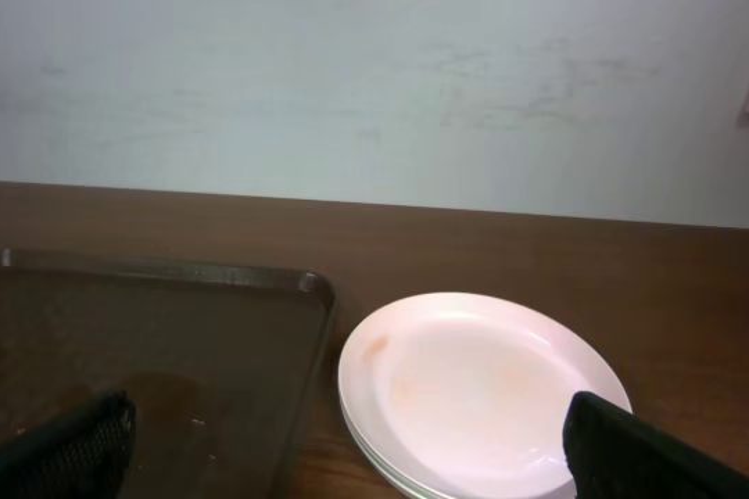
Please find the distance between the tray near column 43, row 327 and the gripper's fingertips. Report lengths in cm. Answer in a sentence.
From the fingertips, the distance to the tray near column 43, row 327 comes to 40.0 centimeters.
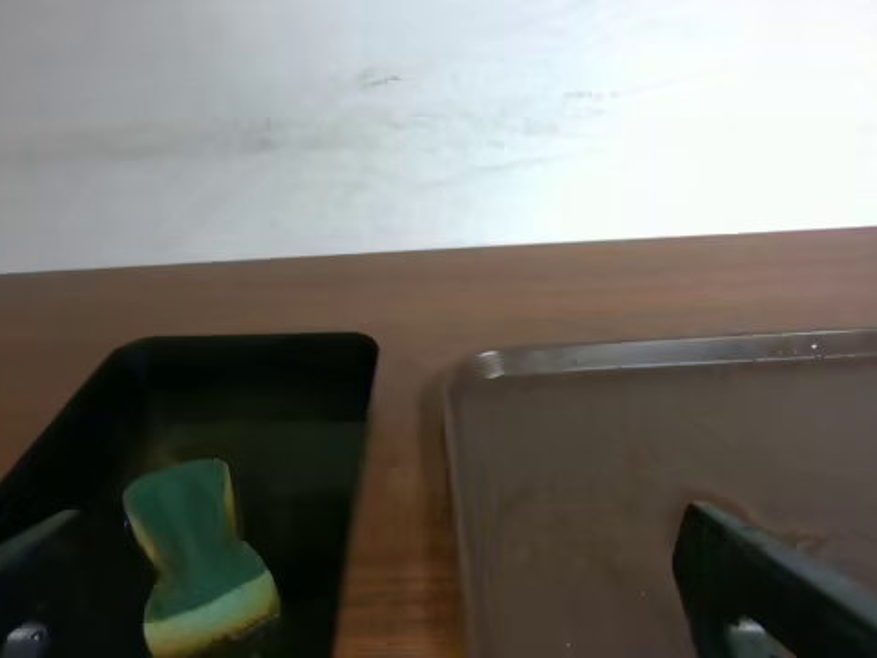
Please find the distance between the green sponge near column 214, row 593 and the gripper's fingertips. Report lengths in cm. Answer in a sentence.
From the fingertips, the distance to the green sponge near column 214, row 593 comes to 18.7 centimeters.
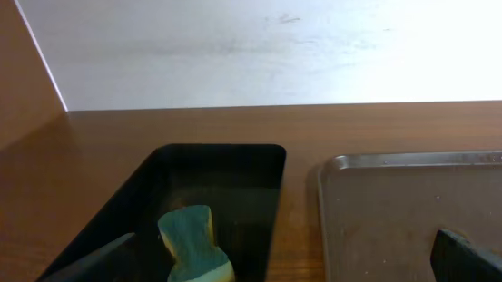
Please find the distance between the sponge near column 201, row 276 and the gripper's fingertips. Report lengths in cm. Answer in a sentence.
From the fingertips, the distance to the sponge near column 201, row 276 comes to 18.6 centimeters.
